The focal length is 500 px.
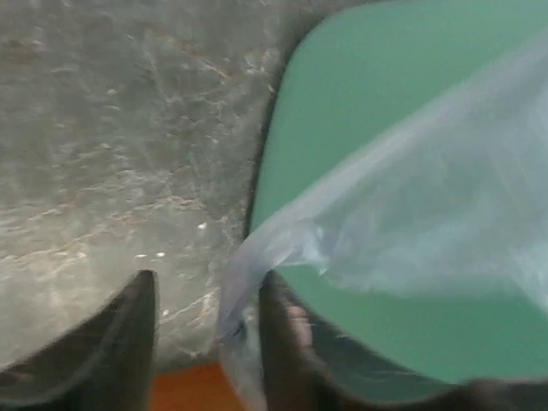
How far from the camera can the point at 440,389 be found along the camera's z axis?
68 millimetres

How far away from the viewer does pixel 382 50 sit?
0.694ft

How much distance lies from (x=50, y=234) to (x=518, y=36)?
188 mm

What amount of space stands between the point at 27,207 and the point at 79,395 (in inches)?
6.16

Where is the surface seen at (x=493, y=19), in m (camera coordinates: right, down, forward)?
(0.074, -0.063, 0.182)

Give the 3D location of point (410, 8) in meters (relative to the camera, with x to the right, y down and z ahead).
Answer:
(0.055, -0.081, 0.217)

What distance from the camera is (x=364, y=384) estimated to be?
7.0 cm

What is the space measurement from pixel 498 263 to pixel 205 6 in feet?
0.522

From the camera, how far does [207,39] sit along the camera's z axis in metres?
0.230

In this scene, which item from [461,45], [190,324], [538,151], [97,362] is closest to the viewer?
[97,362]

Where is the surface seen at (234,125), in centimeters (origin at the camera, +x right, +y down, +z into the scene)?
(-2.0, -4.0, 25.2)

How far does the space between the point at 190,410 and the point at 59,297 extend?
0.083 meters

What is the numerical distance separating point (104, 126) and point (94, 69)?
2.4 centimetres

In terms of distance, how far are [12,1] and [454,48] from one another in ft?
0.526

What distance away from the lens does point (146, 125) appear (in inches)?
8.69

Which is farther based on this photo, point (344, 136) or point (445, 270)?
point (344, 136)

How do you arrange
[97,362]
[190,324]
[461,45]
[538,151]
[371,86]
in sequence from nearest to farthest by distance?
1. [97,362]
2. [538,151]
3. [461,45]
4. [371,86]
5. [190,324]

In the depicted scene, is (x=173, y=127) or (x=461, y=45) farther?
(x=173, y=127)

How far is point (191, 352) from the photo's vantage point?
27.1 centimetres

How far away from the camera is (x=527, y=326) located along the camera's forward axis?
158 mm

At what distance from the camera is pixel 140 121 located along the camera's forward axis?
0.718 feet

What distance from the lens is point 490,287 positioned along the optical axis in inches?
6.52

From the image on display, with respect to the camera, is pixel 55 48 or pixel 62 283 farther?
pixel 62 283
